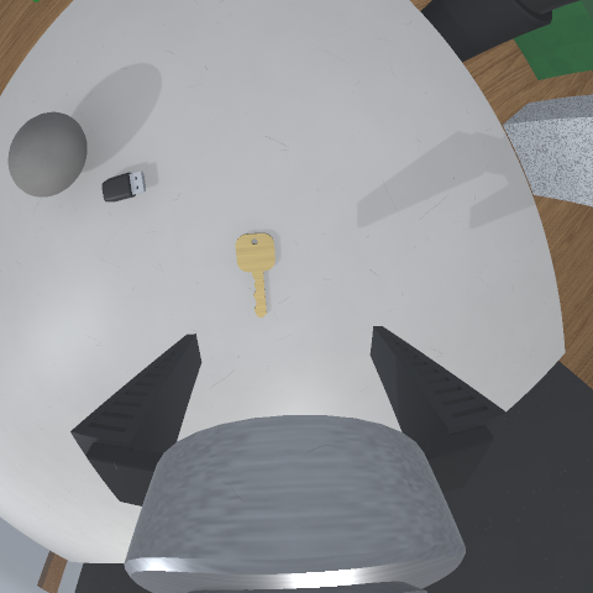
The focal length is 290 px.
Is the key leftward or rightward of the gripper? Left.
Is the ball inside 13 cm of the manipulator's finger tips? No.
Is the plug located at the right of the gripper, in this picture? No.
How far is point (529,410) laterally from where the fingertips are (cm)? Right by 35.9 cm.
What is the lateral distance, with direction, from the gripper tips to point (363,158) (cm)? Right by 5.3 cm.
For a student exercise: find the displacement, in the gripper frame, from the fingertips to point (99,197). Answer in cm. Left by 12.9 cm, up by 7.2 cm, forward by 7.2 cm.
